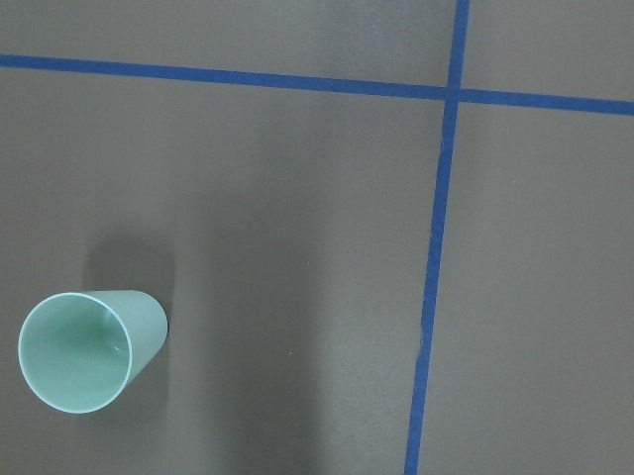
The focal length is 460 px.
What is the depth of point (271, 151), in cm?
36.0
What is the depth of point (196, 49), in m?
0.363
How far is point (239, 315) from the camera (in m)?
0.366
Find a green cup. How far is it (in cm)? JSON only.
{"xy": [86, 341], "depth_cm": 35.3}
